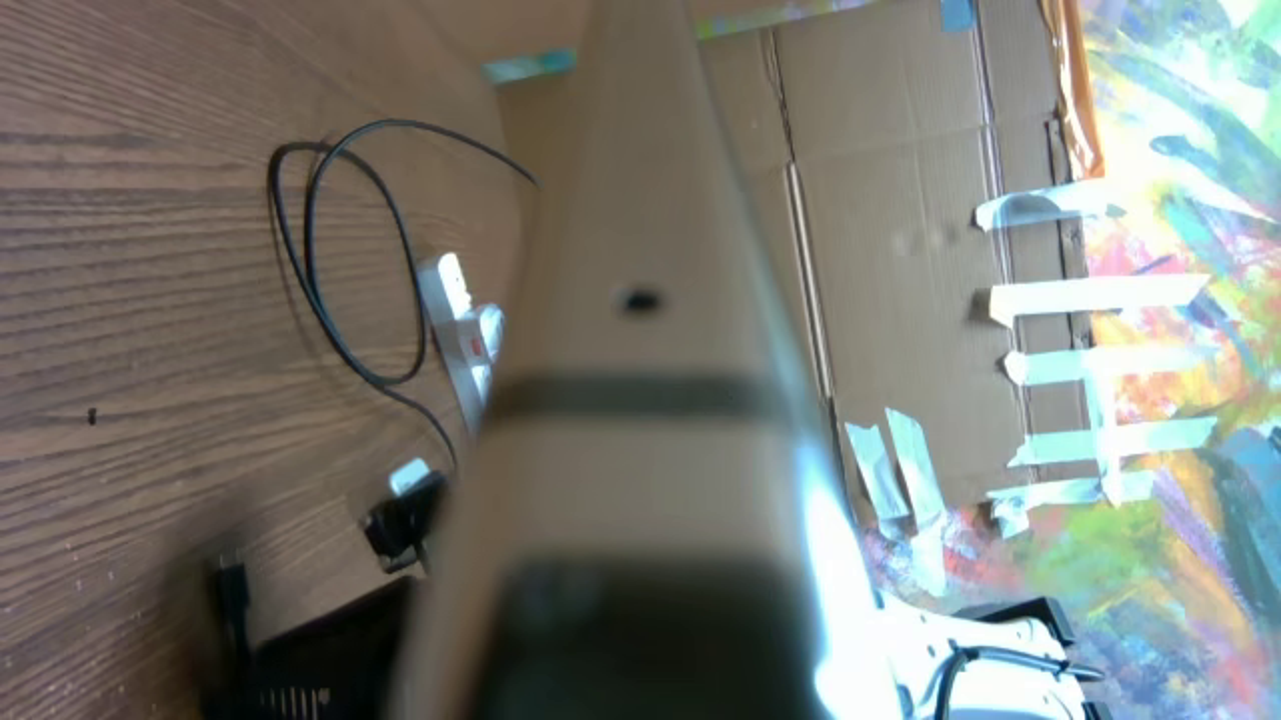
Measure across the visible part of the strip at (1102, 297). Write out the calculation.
Physical span ≈ 33.2 cm
Opposite edges: (989, 307), (1200, 290)
Span in pixels = √((1200 - 989)² + (307 - 290)²) = 212 px
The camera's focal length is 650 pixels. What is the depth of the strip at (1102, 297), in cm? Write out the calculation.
Distance = focal length · physical span / span in pixels = 650 · 33.2 / 212 = 101.8 cm
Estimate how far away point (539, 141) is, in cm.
105.1
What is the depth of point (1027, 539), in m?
1.09
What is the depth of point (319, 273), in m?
0.44
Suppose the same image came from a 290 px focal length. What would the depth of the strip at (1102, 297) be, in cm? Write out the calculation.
Distance = focal length · physical span / span in pixels = 290 · 33.2 / 212 = 45.4 cm
